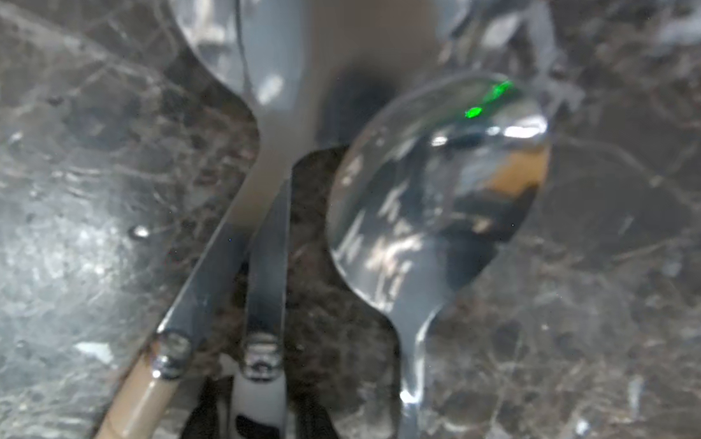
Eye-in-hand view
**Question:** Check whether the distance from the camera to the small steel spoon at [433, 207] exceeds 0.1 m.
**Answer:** Nope.

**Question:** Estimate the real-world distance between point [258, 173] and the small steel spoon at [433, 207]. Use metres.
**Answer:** 0.033 m.

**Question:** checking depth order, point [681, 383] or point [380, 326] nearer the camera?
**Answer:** Point [380, 326].

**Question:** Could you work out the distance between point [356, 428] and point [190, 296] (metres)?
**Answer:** 0.050 m.

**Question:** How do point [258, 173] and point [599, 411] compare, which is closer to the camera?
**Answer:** Point [258, 173].

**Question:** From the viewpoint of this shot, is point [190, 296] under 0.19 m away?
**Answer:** Yep.

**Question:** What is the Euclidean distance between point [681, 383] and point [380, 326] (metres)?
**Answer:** 0.072 m.

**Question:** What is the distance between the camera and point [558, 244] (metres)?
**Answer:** 0.096 m.

